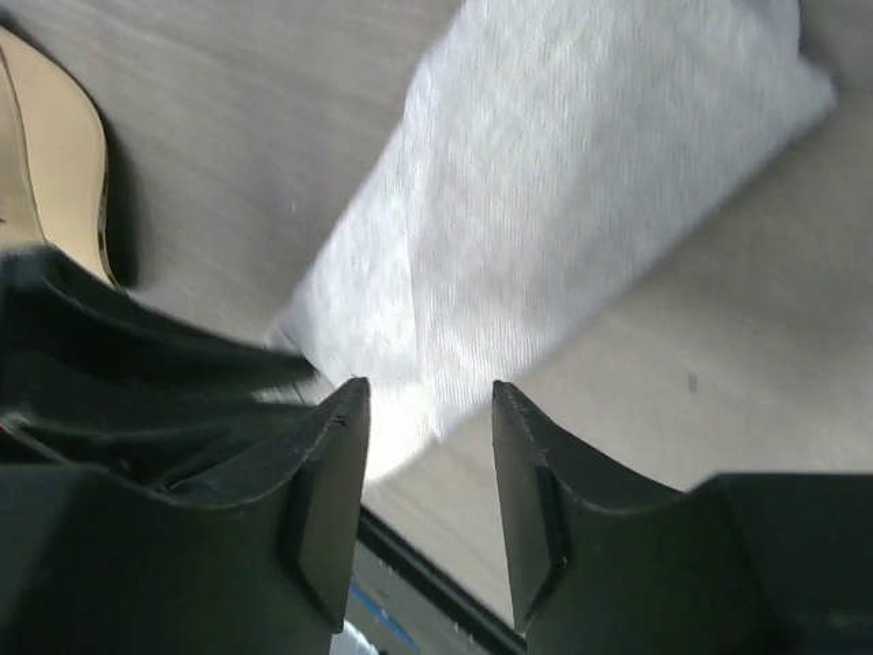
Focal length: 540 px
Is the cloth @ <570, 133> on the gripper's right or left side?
Right.
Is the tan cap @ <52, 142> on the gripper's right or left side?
Left.
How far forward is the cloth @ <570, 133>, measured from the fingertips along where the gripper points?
0.061m.
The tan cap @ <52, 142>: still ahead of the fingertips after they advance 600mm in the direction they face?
No.
